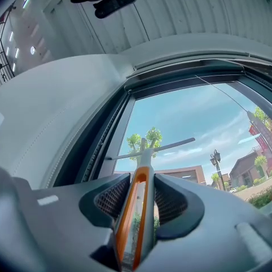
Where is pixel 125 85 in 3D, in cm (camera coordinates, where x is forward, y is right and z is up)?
(52.7, -7.6, 34.6)

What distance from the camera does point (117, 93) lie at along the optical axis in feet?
1.49

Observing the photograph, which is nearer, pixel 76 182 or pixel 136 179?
pixel 136 179

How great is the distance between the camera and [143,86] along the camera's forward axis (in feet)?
1.52

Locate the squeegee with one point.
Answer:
(138, 207)

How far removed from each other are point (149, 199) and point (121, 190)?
0.107 feet

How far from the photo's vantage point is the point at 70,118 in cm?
22.6

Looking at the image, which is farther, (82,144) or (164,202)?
(82,144)

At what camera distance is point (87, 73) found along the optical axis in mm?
288

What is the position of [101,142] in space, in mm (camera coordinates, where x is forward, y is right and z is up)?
(250, -102, -18)

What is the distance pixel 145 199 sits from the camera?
0.07m

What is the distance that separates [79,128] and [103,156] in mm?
118

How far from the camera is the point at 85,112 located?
0.28 meters

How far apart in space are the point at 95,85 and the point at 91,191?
0.41 meters

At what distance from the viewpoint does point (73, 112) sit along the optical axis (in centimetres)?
23.4

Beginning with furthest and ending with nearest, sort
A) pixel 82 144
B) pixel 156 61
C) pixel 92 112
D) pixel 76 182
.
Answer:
pixel 156 61 > pixel 92 112 > pixel 82 144 > pixel 76 182

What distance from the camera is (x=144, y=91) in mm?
478
